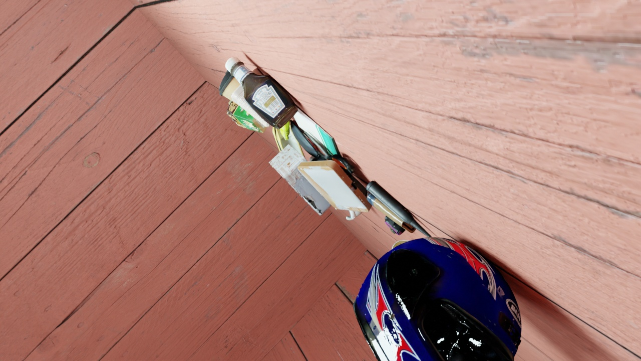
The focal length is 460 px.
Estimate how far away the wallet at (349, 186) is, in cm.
135.6
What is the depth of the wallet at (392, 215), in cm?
108.4
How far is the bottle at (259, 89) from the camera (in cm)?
102.8
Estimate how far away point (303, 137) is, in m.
1.291
